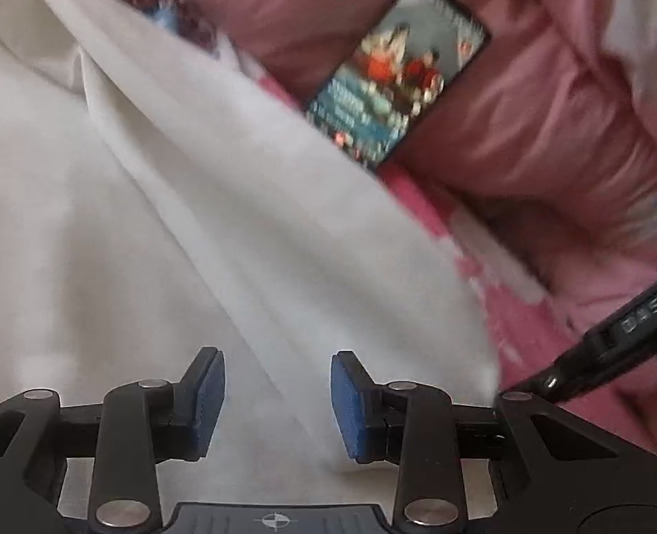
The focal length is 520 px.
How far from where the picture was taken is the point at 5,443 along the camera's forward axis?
2.95 inches

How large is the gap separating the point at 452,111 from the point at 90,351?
31.3 cm

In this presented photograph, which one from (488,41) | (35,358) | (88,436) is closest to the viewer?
(88,436)

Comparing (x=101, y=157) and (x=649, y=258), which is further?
(x=649, y=258)

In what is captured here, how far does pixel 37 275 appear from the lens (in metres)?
0.15

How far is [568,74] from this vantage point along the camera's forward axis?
349 millimetres

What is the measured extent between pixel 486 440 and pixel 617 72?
0.34 m

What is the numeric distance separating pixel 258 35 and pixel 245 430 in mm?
304

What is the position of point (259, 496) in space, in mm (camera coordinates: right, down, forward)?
(-20, 72, 152)

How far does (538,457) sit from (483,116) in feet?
1.11

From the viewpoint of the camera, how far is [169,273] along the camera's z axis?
0.19 metres

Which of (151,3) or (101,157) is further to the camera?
(151,3)

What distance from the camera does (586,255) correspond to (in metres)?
0.44

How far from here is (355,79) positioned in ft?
1.19

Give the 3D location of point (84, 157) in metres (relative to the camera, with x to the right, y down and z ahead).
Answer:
(-0.102, -0.045, 0.198)

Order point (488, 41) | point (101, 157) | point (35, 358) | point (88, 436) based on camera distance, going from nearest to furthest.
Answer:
1. point (88, 436)
2. point (35, 358)
3. point (101, 157)
4. point (488, 41)

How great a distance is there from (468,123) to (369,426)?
324mm

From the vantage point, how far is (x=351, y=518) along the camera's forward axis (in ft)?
0.21

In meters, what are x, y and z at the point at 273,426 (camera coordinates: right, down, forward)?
(-0.017, 0.053, 0.168)

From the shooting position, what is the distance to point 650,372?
407mm

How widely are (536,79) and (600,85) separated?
0.05 metres

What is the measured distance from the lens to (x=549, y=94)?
356 mm

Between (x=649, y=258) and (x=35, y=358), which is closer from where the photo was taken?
(x=35, y=358)
